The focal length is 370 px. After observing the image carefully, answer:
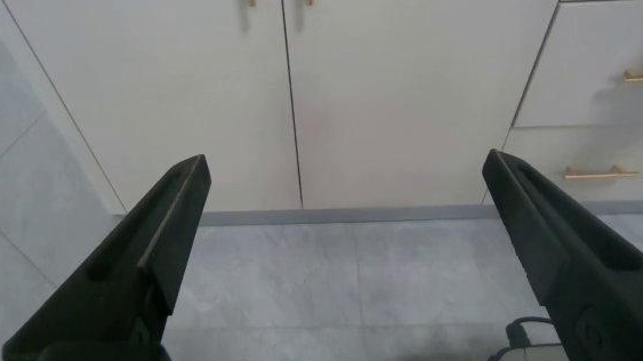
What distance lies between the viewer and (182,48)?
2.073ft

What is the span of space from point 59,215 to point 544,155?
1027mm

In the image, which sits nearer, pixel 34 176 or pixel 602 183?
pixel 34 176

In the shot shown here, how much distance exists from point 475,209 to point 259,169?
1.964 ft

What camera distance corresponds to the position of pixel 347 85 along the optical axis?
2.265 feet

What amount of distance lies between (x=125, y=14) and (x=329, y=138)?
420 mm

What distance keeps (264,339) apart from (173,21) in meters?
0.662

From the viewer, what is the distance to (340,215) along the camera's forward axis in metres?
1.042

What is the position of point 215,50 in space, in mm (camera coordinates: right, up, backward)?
(-182, 222, -637)

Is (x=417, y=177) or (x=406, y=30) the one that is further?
(x=417, y=177)

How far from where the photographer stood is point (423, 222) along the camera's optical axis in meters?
1.045

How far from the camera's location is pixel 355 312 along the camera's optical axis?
0.867m

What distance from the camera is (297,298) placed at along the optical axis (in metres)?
0.897

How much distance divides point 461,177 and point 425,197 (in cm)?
9.9

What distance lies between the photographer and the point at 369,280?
0.925 m

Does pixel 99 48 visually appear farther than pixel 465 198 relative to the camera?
No

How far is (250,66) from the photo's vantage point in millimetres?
659

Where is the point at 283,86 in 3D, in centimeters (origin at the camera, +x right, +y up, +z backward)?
(-6.9, 17.4, -68.9)

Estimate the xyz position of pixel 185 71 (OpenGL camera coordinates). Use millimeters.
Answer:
(-241, 194, -661)

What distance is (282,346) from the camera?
0.813 m

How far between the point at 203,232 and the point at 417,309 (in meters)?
0.601
